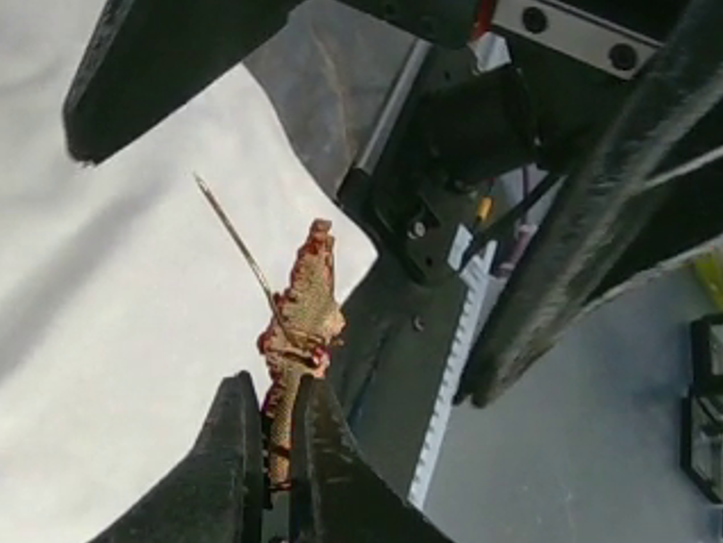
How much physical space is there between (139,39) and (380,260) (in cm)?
34.8

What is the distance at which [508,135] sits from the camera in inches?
20.49

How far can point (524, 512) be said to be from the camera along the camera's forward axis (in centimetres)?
55.3

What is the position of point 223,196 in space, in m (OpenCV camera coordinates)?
(-0.064, -0.035, 0.411)

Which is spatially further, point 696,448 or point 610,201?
point 696,448

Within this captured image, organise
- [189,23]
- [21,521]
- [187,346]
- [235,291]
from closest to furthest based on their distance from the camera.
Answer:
[189,23] < [21,521] < [187,346] < [235,291]

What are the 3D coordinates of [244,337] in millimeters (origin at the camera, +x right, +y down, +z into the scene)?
(-53, 30, 400)

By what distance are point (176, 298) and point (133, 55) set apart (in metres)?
0.23

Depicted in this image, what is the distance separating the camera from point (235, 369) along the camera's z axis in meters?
0.39

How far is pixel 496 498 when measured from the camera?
0.53 meters

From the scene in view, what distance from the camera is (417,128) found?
0.55m

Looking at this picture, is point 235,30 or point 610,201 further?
point 235,30

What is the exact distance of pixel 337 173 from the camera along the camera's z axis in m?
0.49

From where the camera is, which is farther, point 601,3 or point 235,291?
point 235,291

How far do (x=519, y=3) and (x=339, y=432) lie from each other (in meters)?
0.11

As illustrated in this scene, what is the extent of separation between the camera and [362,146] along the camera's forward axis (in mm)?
518

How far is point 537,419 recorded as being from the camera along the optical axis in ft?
1.95

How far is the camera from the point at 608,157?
0.12 meters

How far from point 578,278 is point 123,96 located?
0.08 meters

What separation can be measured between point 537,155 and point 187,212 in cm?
22.7

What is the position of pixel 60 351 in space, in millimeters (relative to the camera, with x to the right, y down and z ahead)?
(-111, 29, 321)

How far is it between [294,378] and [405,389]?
0.36 metres

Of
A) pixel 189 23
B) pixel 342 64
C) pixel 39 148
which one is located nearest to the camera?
pixel 189 23
